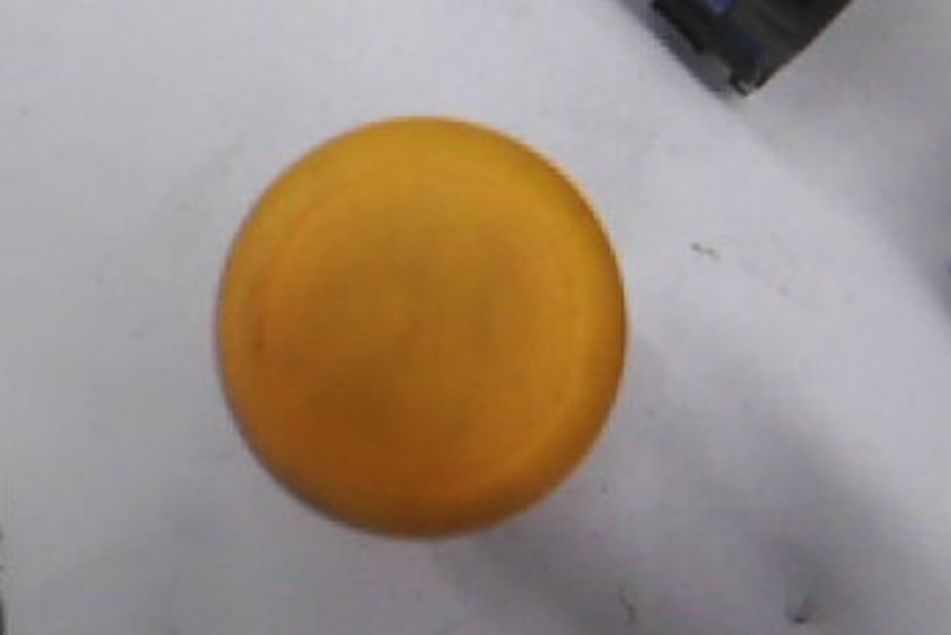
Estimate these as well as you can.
The width across the yellow button near (422, 292) works out to 1.5 inches.
Relative to the camera, the yellow button near (422, 292) sits at a depth of 4.8 inches.
